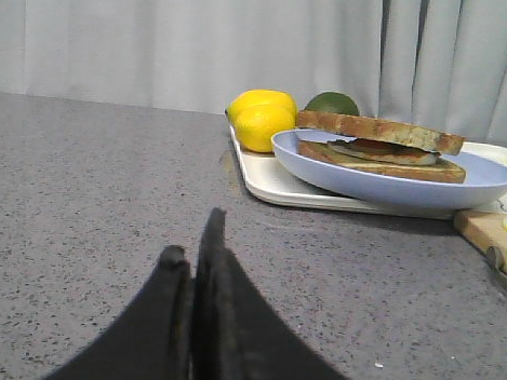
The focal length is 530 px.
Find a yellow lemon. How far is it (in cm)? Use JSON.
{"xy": [251, 97], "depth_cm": 64.3}
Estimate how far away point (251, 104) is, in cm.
63.0
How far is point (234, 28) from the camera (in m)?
0.753
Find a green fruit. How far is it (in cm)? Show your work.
Position in the image: (328, 102)
Opposite edges: (311, 99), (355, 105)
Size in pixels = √((355 − 311)² + (105 − 99)²) = 44 px
Real size ≈ 5.3 cm
Depth = focal length × real size ÷ size in pixels = 530 × 5.3 ÷ 44 = 63.8 cm
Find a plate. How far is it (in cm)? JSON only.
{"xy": [455, 194], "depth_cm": 41.7}
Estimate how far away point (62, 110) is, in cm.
71.0
